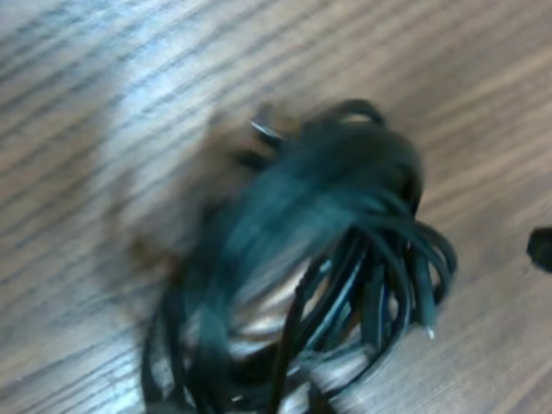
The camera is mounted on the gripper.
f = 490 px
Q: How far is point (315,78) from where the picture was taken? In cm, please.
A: 18.0
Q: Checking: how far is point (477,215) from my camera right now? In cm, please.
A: 22.8
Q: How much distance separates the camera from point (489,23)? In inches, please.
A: 8.1
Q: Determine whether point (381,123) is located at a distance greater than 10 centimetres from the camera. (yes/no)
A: yes
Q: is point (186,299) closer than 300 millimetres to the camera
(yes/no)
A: yes
